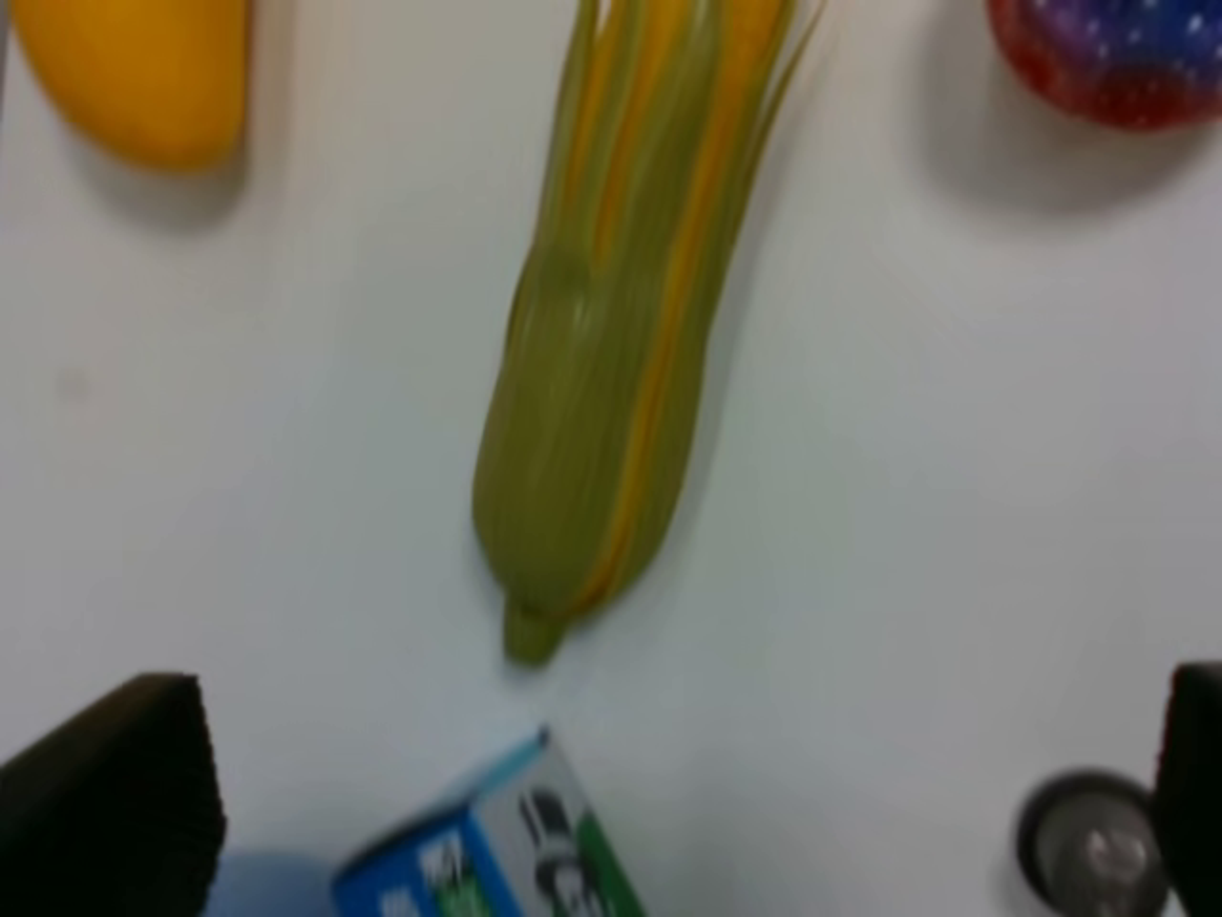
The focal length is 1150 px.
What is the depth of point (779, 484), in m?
0.27
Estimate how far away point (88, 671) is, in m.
0.33
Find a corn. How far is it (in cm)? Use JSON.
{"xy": [611, 365], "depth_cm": 24.5}
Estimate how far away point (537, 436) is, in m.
0.25
